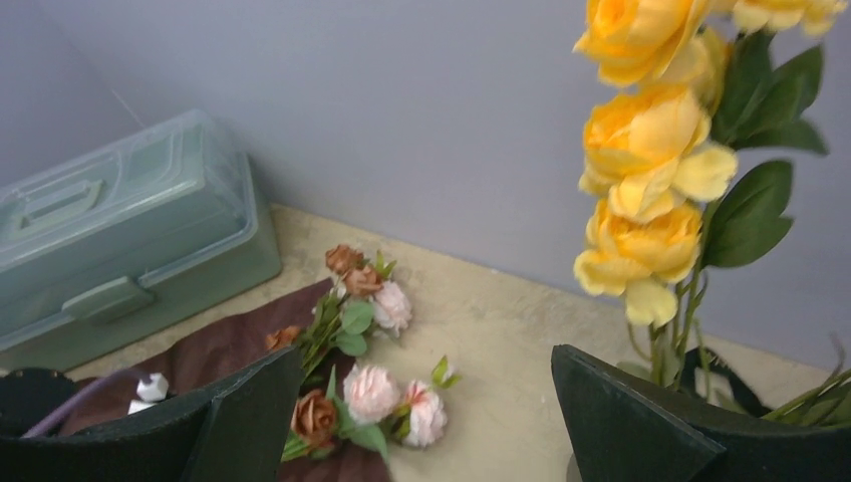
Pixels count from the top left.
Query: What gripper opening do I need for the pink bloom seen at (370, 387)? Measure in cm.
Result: approx. 5.7 centimetres
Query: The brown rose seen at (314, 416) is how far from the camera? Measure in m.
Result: approx. 0.452 metres
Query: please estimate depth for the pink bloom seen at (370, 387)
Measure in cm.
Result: approx. 47.1 centimetres
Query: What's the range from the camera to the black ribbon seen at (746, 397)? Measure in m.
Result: approx. 0.442 metres
